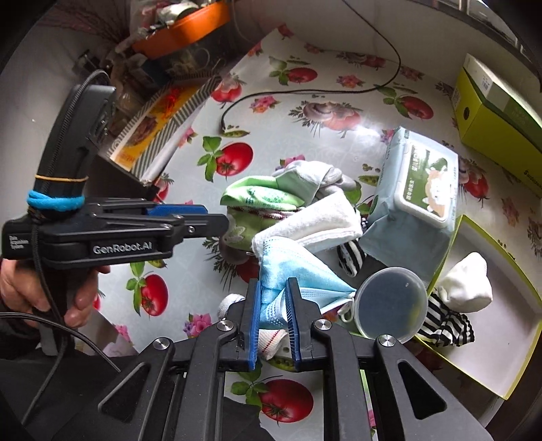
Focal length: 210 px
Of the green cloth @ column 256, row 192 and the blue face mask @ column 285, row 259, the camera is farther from the green cloth.
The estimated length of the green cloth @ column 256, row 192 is 0.076 m.
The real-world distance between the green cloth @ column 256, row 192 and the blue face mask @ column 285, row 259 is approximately 0.101 m.
